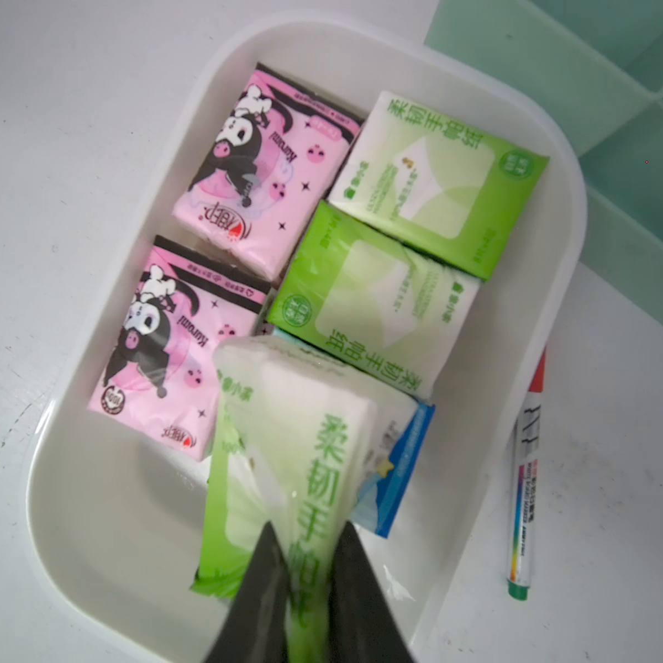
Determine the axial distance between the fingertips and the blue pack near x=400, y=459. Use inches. 1.9
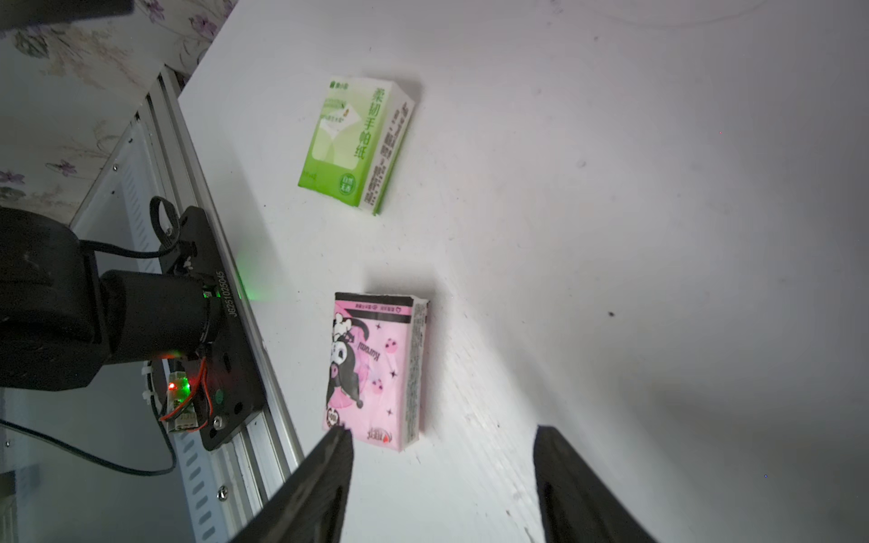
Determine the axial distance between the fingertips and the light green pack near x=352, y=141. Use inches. 5.1
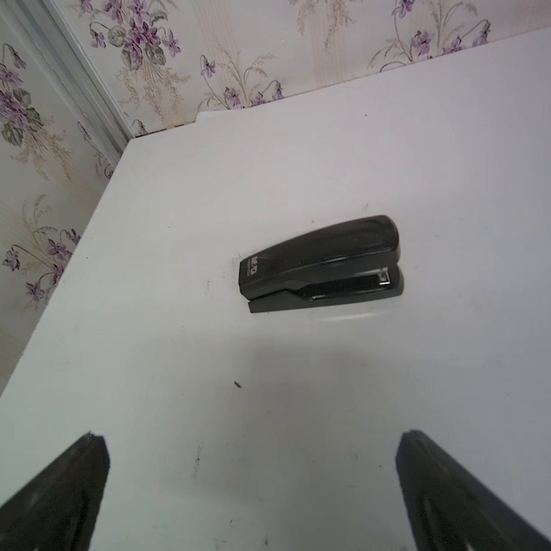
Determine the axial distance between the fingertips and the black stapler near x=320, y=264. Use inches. 4.1
